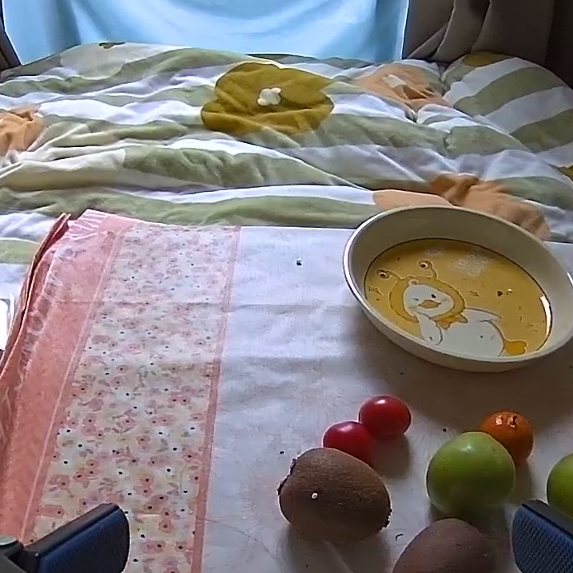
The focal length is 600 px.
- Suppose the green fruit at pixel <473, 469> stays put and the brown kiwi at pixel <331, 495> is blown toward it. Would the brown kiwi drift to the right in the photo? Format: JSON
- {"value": "yes"}
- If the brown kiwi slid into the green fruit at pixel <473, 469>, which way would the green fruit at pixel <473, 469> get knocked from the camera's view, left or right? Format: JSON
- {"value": "right"}
